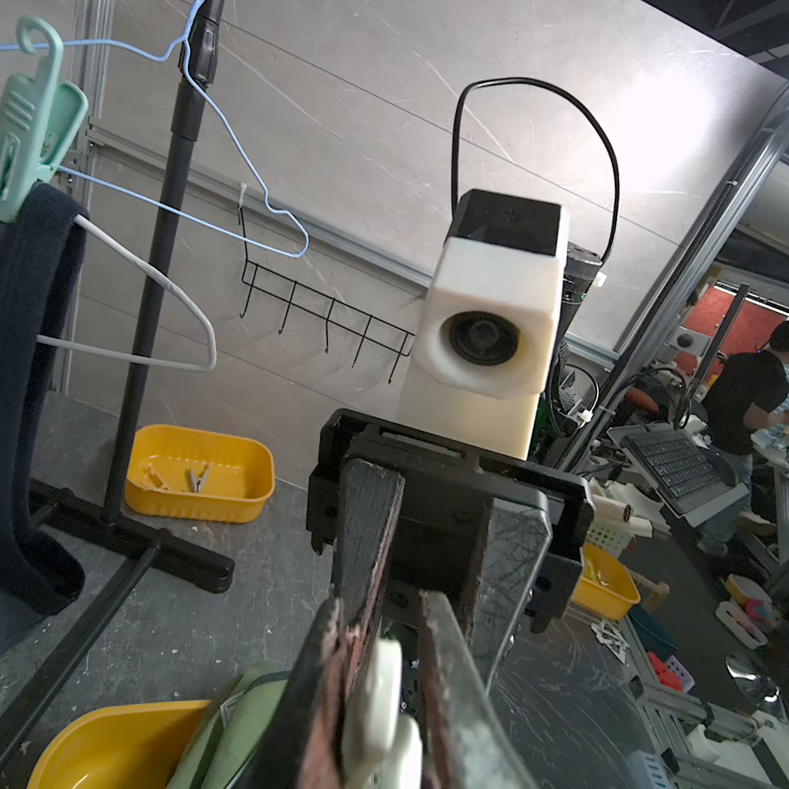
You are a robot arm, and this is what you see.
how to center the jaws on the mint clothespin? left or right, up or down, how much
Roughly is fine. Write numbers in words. left thirteen centimetres / up ten centimetres
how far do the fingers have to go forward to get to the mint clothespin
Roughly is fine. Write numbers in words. thirteen centimetres
